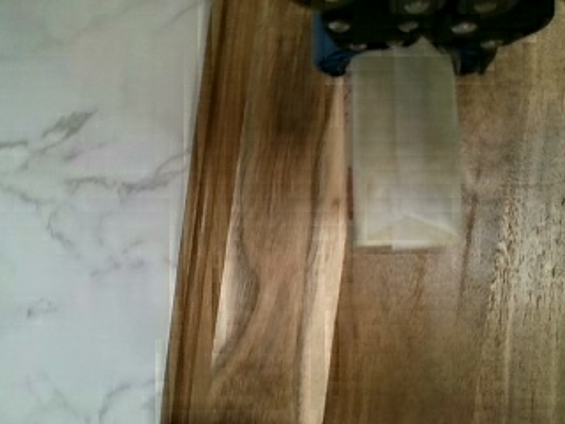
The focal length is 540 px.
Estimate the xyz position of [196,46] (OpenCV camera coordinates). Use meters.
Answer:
(-0.050, -0.096, 0.316)

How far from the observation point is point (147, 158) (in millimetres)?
325

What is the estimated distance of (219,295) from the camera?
30.0 centimetres

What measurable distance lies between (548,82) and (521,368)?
0.139 m

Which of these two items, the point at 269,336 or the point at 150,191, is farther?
the point at 150,191

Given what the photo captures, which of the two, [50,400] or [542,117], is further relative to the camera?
[50,400]

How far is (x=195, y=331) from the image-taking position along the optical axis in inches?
11.91

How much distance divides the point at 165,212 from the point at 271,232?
7.1 centimetres

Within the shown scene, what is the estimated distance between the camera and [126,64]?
327 mm

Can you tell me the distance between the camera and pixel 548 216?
0.263 meters

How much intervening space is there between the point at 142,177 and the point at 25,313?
115 mm

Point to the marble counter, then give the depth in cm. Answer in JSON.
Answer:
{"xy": [34, 219], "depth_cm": 34.1}

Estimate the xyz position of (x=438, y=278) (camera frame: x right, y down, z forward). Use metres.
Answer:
(0.079, 0.033, 0.275)

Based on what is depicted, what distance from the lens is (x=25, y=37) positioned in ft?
1.122

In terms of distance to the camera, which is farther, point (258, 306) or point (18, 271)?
point (18, 271)

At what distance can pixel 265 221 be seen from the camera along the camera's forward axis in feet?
0.962

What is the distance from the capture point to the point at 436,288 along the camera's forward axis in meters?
0.275

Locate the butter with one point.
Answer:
(405,151)

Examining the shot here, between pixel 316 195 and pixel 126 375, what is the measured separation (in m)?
0.159
